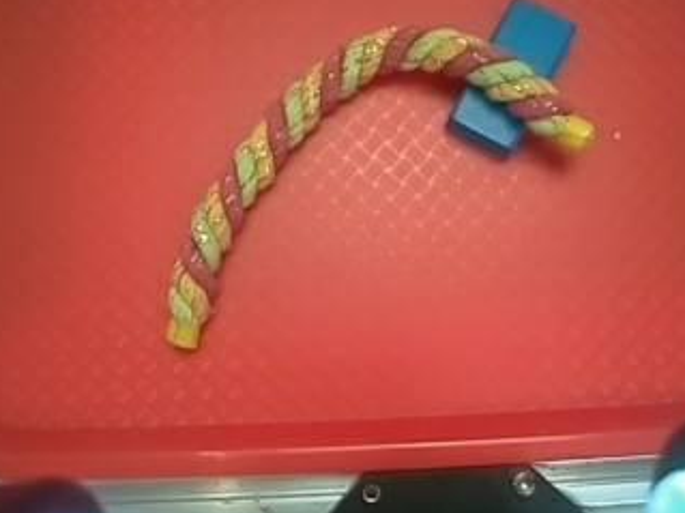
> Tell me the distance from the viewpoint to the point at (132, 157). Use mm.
299 mm
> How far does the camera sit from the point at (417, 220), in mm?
289 mm
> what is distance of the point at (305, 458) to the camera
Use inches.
10.5 in
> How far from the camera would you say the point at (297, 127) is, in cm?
28.6 cm
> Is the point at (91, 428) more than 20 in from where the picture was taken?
No
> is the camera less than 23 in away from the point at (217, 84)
Yes
